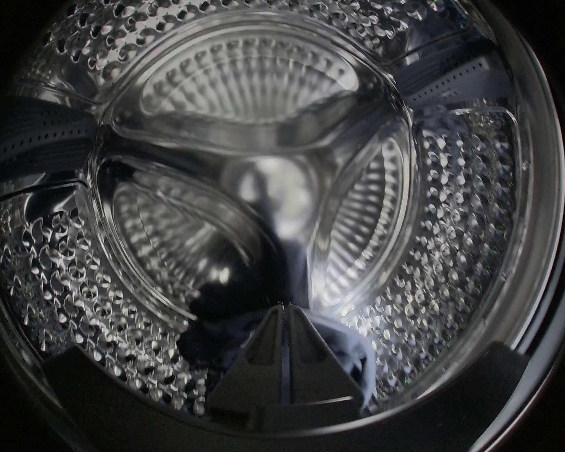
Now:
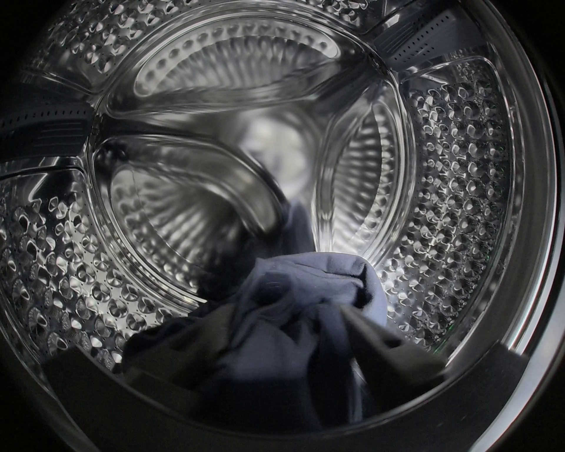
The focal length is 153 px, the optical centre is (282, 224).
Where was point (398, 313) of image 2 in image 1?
[379, 351]
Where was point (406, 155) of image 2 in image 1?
[409, 195]
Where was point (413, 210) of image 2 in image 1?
[408, 252]
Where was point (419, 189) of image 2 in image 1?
[416, 233]
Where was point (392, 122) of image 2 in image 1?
[400, 160]
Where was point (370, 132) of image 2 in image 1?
[376, 171]
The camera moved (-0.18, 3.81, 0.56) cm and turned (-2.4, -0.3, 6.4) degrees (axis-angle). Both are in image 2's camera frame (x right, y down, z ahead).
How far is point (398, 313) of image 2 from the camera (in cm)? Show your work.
In image 1: (379, 351)
Lens distortion: too large to triangulate
Depth ≈ 17.1 cm
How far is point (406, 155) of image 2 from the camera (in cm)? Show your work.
In image 1: (409, 195)
Lens distortion: too large to triangulate
Depth ≈ 21.6 cm
